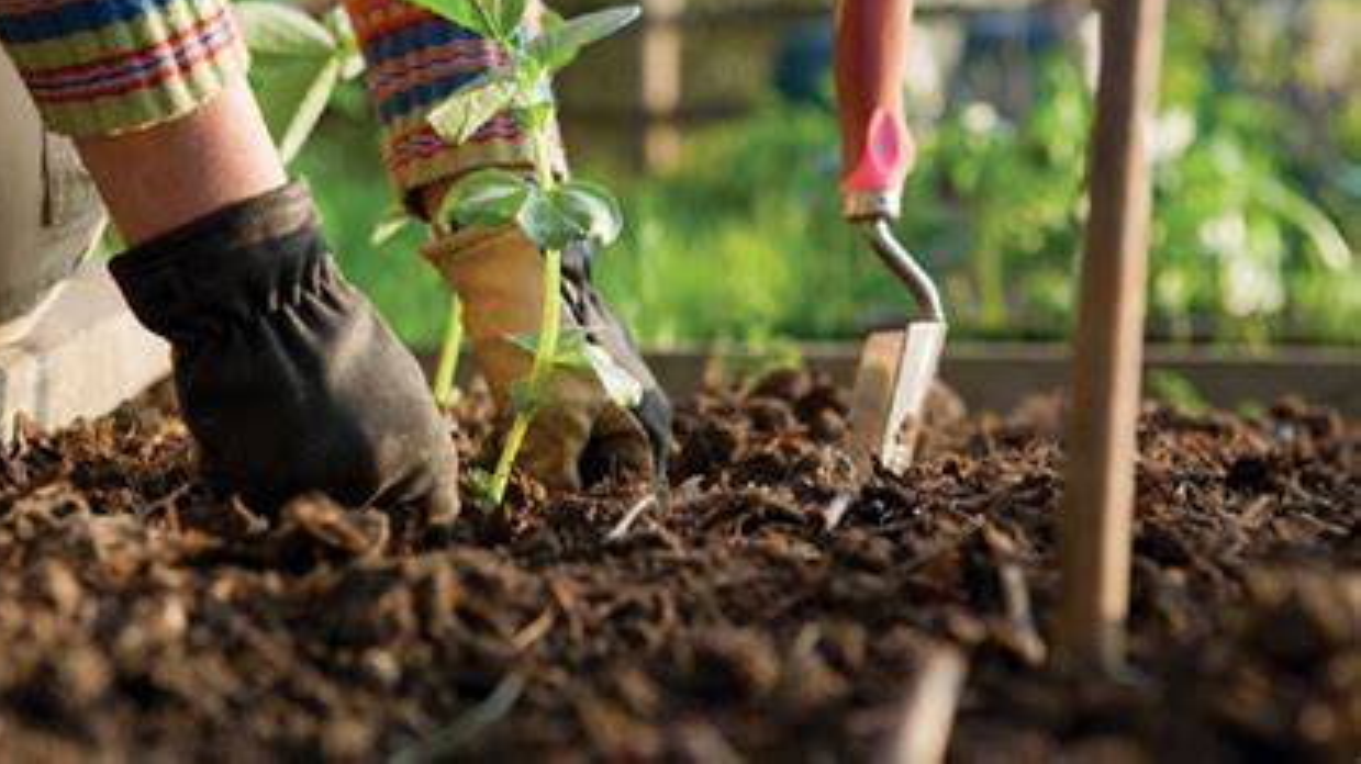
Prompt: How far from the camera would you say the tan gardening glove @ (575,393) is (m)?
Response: 1.310m

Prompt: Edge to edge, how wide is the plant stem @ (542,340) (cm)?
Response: 0.6cm

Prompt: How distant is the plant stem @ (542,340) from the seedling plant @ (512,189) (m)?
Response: 0.066m

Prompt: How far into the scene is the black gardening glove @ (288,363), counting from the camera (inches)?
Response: 45.8in

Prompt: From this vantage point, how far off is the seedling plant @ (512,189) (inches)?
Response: 48.0in

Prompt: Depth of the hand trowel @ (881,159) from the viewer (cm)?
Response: 135.4cm

